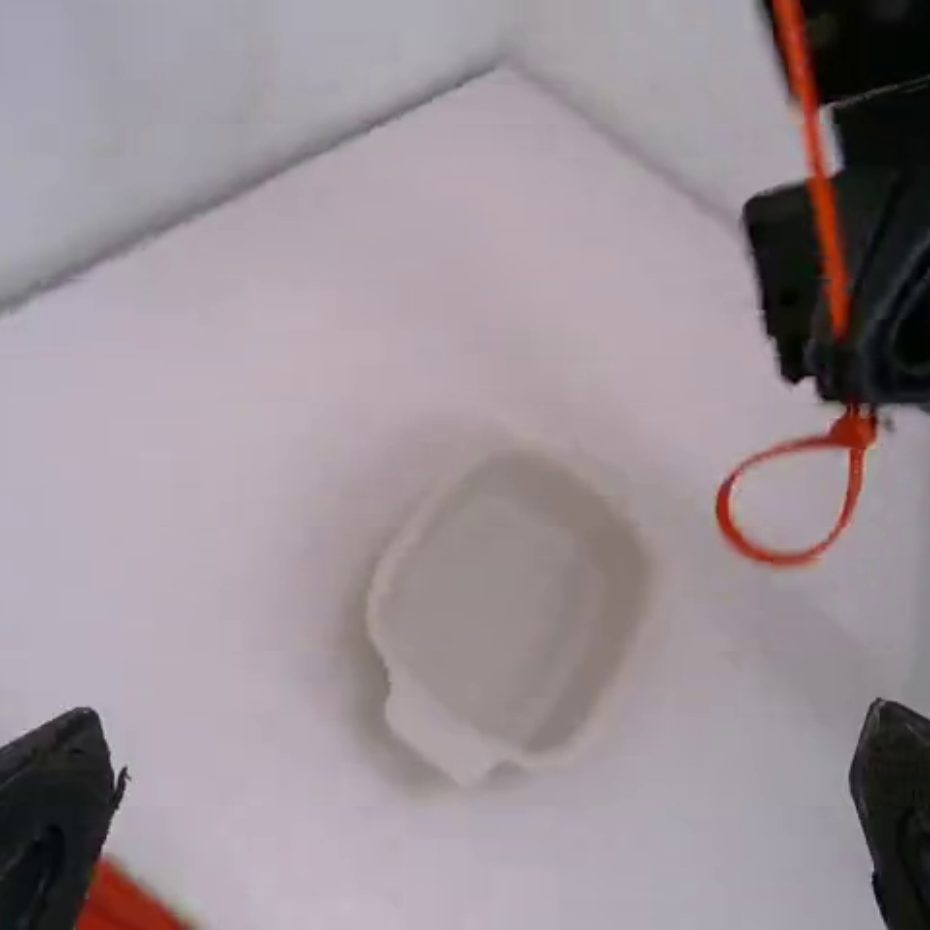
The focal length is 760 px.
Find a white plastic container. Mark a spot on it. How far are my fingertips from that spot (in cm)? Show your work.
Where the fingertips would meet: at (483, 746), depth ≈ 9.5 cm
White plastic container: at (508, 591), depth ≈ 46.0 cm
Ahead = object depth - fingertip depth = 46.0 - 9.5 = 36.5 cm
Right of the fingertips ≈ 1.7 cm
Down from the fingertips ≈ 3.8 cm
Straight-line distance = √(ahead² + right² + down²) = √(36.5² + 1.7² + 3.8²) = 36.7 cm
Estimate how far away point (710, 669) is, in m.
0.492
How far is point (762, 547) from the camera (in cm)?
58.3
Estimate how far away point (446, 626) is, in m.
0.428
